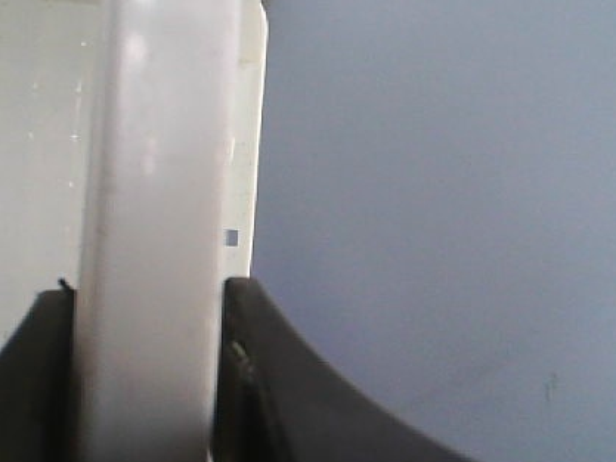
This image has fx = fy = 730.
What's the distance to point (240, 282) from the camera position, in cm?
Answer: 12.2
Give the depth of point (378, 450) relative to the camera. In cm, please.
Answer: 7.0
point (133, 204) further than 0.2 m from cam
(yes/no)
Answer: no
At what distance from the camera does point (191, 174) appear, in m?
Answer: 0.094
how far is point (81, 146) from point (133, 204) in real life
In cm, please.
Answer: 46.6
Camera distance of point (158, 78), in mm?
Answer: 93
